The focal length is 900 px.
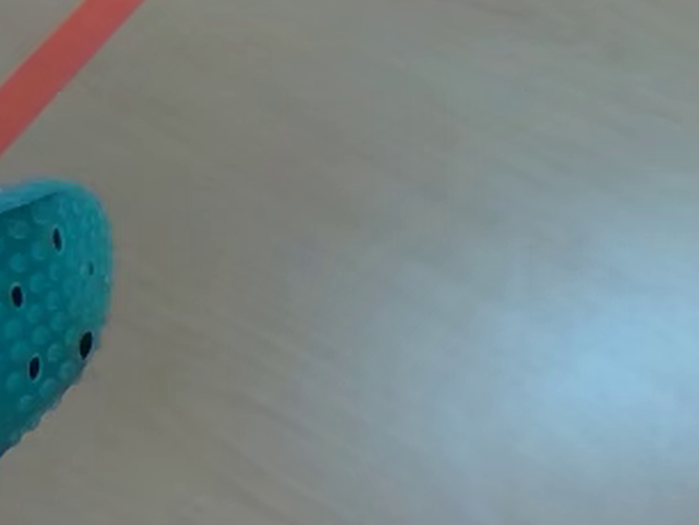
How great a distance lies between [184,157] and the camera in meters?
0.38

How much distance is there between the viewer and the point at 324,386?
339 mm

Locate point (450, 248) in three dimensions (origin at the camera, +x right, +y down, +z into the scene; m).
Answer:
(0.042, -0.006, 0.366)

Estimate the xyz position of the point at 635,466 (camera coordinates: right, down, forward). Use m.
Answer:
(0.108, 0.078, 0.333)

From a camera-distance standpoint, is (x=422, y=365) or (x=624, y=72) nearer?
(x=422, y=365)

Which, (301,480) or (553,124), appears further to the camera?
(553,124)

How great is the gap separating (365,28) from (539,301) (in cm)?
15.1

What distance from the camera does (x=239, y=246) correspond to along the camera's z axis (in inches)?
14.17

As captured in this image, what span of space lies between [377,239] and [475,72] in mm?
99

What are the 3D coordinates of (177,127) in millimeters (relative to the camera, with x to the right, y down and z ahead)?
(-68, -56, 380)

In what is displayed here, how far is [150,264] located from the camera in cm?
35.4

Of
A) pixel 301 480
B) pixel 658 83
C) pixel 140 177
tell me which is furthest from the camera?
pixel 658 83

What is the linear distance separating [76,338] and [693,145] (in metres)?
0.34

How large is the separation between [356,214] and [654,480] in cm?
15.6

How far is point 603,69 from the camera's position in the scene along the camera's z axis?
41.3 cm

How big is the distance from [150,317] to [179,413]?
0.125ft

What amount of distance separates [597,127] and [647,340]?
0.341 ft

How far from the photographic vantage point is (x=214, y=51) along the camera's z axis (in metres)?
0.40

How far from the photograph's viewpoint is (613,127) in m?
0.40

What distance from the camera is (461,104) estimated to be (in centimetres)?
39.7

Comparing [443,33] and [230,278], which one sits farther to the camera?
[443,33]

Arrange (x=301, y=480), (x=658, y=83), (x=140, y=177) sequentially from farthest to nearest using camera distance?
(x=658, y=83) → (x=140, y=177) → (x=301, y=480)

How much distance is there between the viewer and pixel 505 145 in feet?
1.28
